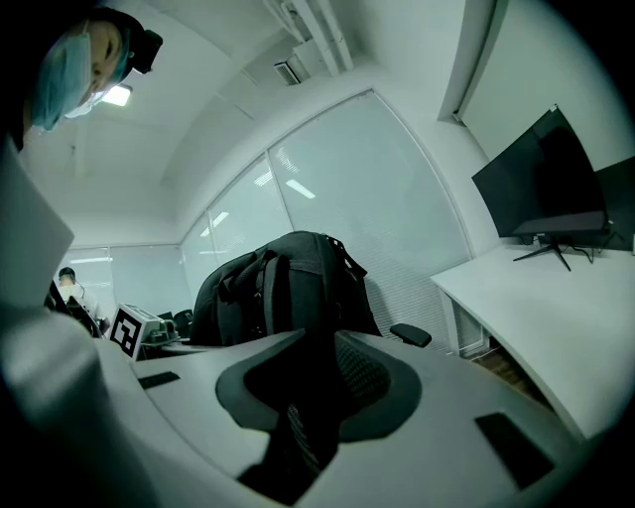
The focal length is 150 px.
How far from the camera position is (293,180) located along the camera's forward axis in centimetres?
126.7

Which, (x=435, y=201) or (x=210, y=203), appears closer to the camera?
(x=435, y=201)

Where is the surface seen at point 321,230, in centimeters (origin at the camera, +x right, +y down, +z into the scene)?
(2.3, -19.0, 118.8)

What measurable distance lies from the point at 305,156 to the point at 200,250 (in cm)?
192.2

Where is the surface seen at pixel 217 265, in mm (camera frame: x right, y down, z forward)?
(-1307, 141, 1723)

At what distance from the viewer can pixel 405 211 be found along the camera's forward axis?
95.2cm

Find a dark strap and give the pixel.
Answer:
[297,437]

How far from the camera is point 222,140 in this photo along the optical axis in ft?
5.248

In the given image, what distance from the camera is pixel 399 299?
0.990m

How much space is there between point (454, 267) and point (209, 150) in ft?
10.466

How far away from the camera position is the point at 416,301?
94.3 cm

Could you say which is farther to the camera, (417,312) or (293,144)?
(293,144)

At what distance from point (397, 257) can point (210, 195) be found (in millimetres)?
2310

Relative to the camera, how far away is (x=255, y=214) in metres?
1.436

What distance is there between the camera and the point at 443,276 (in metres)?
0.781

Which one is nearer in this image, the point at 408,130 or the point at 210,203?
the point at 408,130

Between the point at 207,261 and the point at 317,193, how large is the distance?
175.5 cm

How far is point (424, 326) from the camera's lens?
0.919 m
